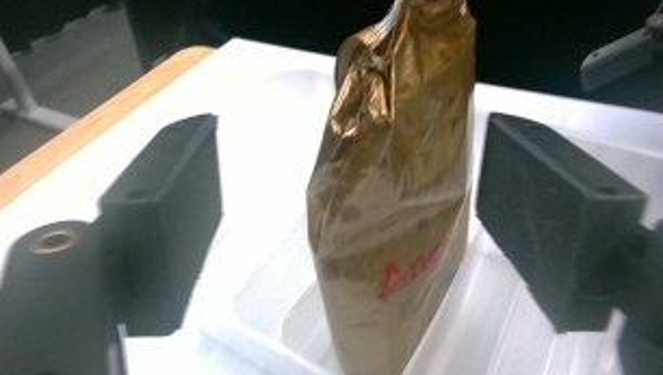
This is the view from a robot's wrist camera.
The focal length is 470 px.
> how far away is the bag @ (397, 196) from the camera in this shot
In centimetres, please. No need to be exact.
Depth: 13 centimetres.
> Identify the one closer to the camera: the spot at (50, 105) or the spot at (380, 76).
Closer: the spot at (380, 76)
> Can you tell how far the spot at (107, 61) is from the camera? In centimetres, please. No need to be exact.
Somewhere near 192 centimetres.
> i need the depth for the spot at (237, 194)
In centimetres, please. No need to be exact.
The spot at (237, 194) sits about 34 centimetres away.
